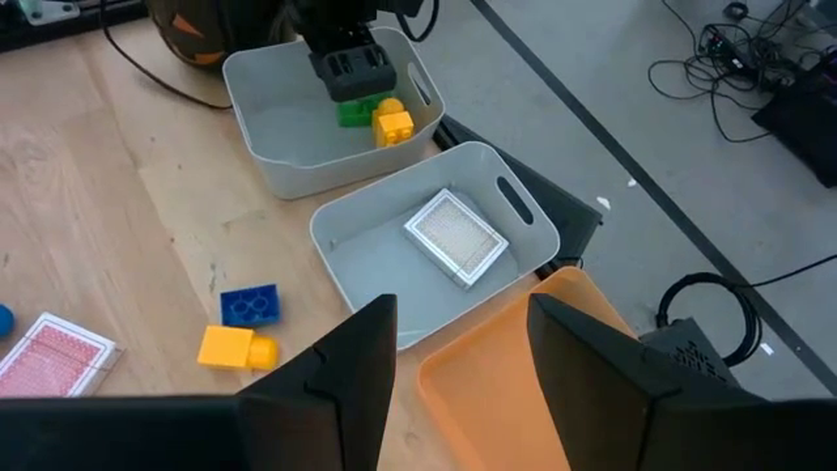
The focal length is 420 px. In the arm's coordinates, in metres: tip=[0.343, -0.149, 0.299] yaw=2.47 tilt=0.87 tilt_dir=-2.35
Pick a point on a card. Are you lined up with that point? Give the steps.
Card: at (454, 237)
Where the gripper would land if lowered vertically: (390, 423)
Gap right in the image ≈ 0.057 m
Gap up in the image ≈ 0.173 m
Image right, in the arm's axes = (cos(yaw), sin(yaw)) = (cos(2.47), sin(2.47)) = (-0.783, 0.622)
Image up, in the arm's axes = (-sin(yaw), cos(yaw)) = (-0.622, -0.783)
Move = gap right · image right + gap up · image up = 0.057 · (-0.783, 0.622) + 0.173 · (-0.622, -0.783) = (-0.152, -0.100) m
Target = tip + move = (0.343, -0.149) + (-0.152, -0.100) = (0.191, -0.249) m
Length of the move = √((-0.152)² + (-0.100)²) = 0.182 m
Lined up (within 0.02 m)? 0.182 ≥ 0.02, so no
